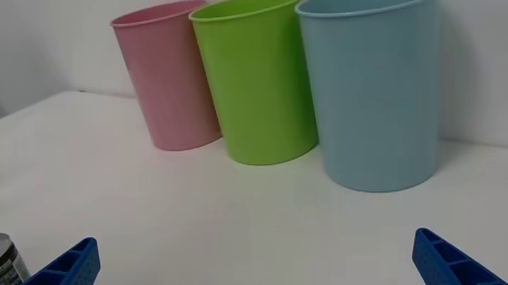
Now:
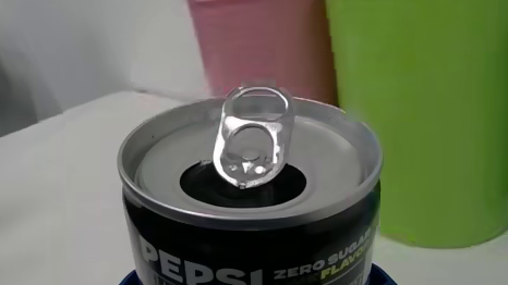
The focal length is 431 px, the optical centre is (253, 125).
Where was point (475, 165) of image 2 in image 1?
[277, 114]
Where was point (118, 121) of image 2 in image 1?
[65, 114]
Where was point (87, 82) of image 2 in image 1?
[33, 86]
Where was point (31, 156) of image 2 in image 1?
out of view
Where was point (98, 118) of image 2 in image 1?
[48, 112]
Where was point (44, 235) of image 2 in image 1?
[21, 187]
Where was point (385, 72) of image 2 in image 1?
[223, 65]
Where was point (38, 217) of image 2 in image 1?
[14, 178]
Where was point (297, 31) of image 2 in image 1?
[180, 43]
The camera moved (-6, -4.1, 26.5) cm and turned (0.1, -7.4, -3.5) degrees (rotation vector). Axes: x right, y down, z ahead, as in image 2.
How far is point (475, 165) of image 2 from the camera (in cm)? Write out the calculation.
Match in image 1: (277, 114)
Lens distortion: small
Corrected for the turn = (277, 114) rotated by (-0.1, 7.4, 3.5) degrees = (334, 118)
Parallax in x = 334 - 475 = -141 px
Pixels from centre = 334 - 253 = 81 px
Depth = (focal length · move right - pixels from centre · move ahead) / parallax = (431 · (-6) - 81 · 26.5) / (-141) = (-2586 - 2146.5) / (-141) = -4732.5 / (-141) = 33.6 cm
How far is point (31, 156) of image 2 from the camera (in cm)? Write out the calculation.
Match in image 1: out of view, so can't triangulate
Depth by eye ≈ 70.6 cm
